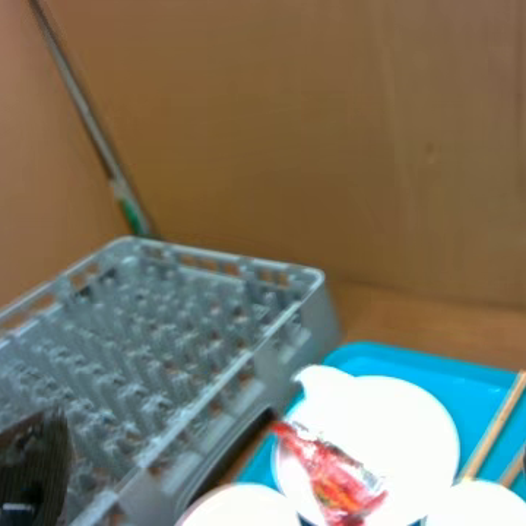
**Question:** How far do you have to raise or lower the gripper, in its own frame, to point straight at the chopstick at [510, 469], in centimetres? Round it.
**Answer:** Shift 29 cm down.

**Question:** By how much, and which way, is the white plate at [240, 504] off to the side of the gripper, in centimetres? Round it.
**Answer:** 5 cm to the left.

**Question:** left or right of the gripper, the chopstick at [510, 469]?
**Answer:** Right, as far as I can tell.

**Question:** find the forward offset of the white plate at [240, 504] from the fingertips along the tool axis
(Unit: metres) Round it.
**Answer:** The white plate at [240, 504] is 0.23 m ahead.

